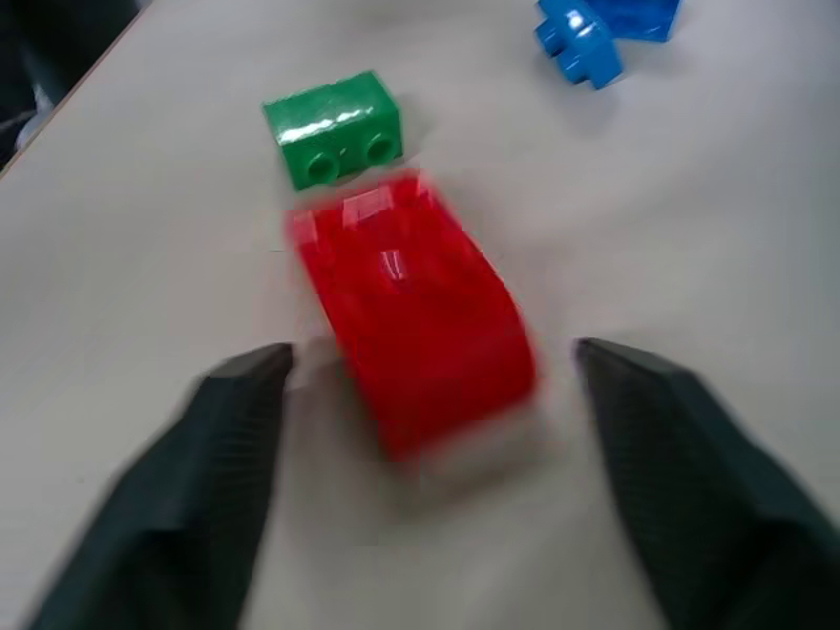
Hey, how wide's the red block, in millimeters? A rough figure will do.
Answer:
About 31 millimeters.
